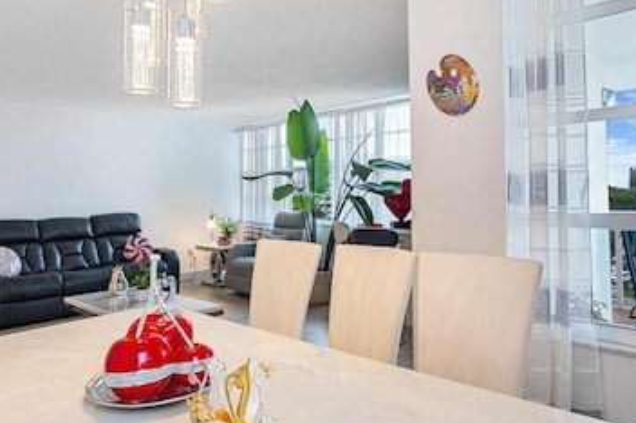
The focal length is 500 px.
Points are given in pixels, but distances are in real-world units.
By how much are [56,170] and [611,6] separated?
235 inches

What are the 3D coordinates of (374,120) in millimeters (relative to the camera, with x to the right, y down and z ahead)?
(699, -1122, 6096)

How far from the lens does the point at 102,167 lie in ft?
21.3

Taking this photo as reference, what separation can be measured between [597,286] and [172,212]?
6.08 metres

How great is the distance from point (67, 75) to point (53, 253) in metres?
2.22

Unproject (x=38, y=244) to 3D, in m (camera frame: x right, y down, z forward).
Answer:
(-3.11, 0.37, 5.61)

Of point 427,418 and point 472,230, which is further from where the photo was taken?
point 472,230

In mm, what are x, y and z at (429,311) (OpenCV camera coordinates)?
(376, 336, 1711)

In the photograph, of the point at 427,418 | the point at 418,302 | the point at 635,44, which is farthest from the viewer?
the point at 635,44

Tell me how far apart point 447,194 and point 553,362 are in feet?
2.70

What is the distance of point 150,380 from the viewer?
1.17 m

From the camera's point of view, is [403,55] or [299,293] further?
[403,55]

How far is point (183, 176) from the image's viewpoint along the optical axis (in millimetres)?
7355

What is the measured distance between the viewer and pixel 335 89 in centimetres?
518

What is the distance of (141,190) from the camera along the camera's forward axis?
691cm

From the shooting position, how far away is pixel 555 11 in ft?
6.59

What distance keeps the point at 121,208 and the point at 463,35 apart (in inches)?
221

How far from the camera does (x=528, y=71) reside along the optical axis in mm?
2071

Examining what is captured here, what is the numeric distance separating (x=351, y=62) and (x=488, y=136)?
2199mm

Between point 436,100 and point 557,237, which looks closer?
point 557,237

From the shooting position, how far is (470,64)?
2.25 meters

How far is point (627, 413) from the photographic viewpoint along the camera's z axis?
1.90m

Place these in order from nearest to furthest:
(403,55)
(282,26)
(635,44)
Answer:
(635,44), (282,26), (403,55)
